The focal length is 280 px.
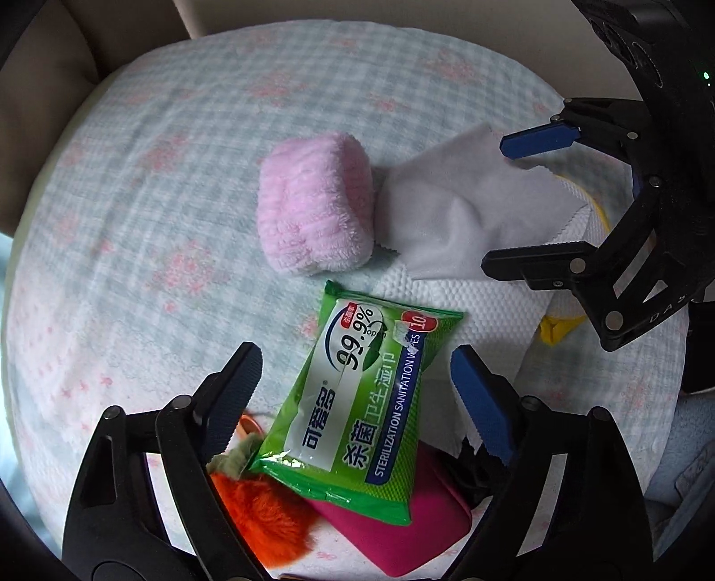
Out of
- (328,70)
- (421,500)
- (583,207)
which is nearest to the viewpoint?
(421,500)

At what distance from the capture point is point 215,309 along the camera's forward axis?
0.513 ft

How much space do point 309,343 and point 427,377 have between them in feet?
0.227

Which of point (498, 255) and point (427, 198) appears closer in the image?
point (498, 255)

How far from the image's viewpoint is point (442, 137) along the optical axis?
7.26 inches

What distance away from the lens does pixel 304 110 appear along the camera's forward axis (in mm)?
187

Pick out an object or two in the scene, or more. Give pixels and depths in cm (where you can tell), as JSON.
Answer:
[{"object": "orange pom-pom", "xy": [264, 514]}, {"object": "green wipes pack", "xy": [358, 393], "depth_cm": 10.6}, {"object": "magenta pouch", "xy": [425, 523]}]

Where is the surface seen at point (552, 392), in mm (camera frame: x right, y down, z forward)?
(138, 85, 146)

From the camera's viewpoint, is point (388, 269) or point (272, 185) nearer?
point (272, 185)

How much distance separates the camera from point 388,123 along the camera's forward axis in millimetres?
185

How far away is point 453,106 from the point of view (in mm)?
192

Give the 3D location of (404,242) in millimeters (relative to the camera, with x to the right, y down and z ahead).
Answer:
(27, -18, 159)

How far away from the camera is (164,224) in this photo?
0.167m

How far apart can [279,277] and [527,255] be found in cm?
13.5

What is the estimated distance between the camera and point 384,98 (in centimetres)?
19.1

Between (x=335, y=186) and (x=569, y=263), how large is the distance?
105 mm

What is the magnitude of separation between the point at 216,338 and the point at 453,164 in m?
0.198

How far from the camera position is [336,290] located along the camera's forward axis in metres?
0.155
